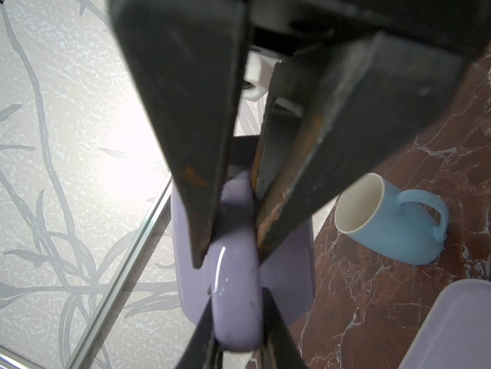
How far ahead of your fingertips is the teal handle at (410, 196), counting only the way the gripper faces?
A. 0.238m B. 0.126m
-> B
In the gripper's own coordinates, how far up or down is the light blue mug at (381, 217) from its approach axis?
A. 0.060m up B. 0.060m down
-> B
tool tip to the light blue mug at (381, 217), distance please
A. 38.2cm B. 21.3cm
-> B
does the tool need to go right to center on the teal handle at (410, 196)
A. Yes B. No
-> A
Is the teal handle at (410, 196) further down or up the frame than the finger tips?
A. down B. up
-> B
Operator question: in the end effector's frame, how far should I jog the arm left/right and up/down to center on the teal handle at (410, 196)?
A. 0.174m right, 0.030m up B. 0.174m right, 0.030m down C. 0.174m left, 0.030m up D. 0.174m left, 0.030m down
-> B
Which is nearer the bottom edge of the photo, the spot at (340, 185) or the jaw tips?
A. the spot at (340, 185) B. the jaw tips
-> B
